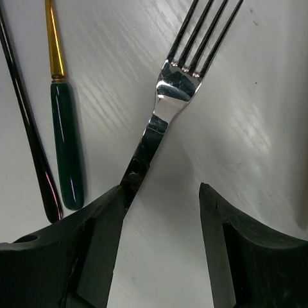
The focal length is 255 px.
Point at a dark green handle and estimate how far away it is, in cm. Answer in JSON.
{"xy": [67, 142], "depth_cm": 15.3}
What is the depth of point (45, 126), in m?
0.158
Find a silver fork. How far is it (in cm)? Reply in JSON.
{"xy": [170, 91], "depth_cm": 14.9}
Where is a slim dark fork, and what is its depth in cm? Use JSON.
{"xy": [25, 109], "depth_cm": 15.2}
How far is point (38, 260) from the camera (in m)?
0.057
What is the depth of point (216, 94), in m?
0.150
